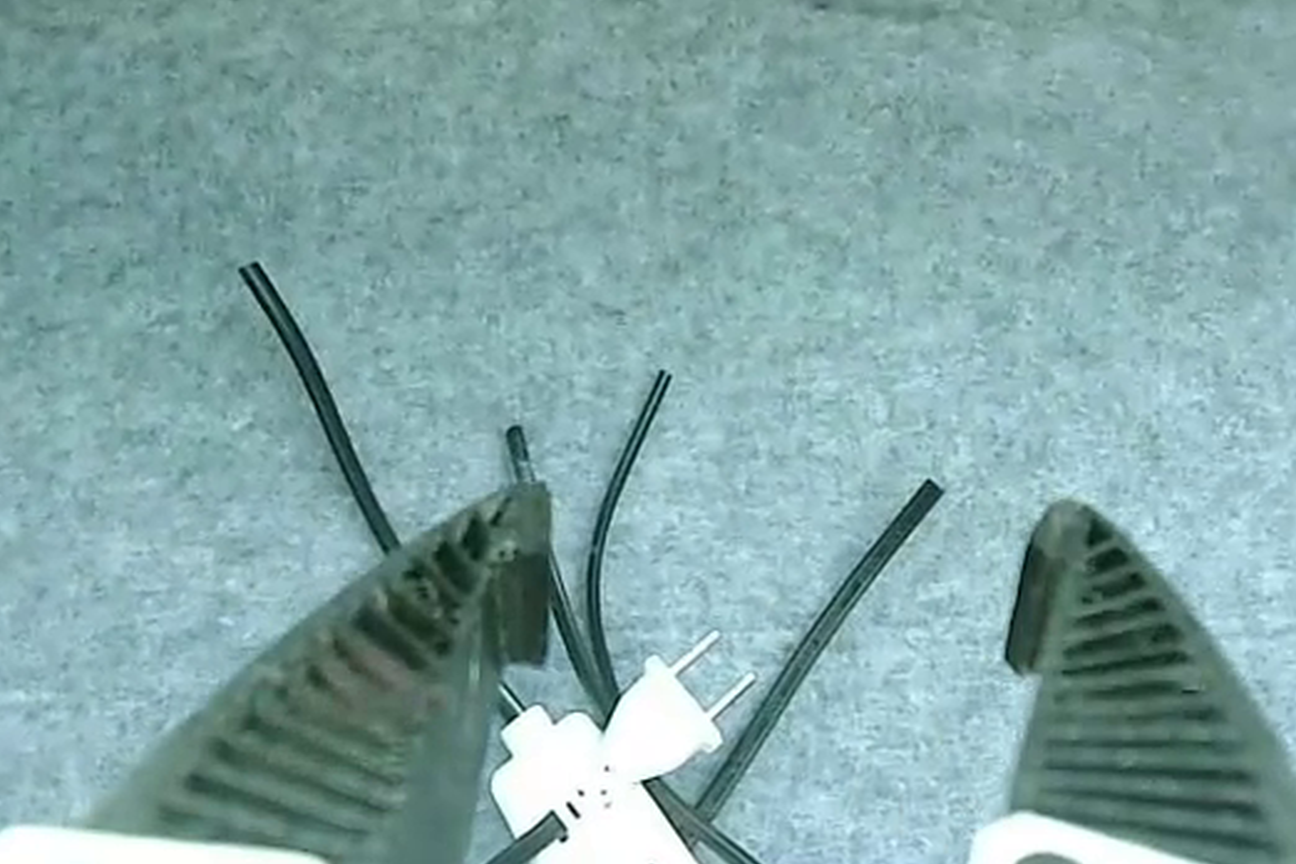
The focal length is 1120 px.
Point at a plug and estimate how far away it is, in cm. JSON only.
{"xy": [659, 728], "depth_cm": 25.8}
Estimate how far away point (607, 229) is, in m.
0.300
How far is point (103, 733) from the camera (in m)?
0.267
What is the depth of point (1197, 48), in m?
0.324
